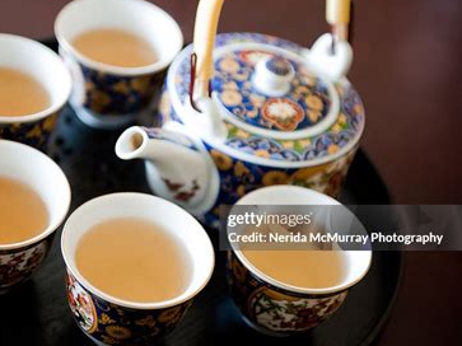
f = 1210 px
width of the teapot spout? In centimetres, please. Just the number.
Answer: 3.5
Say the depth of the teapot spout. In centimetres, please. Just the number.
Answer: 67.7
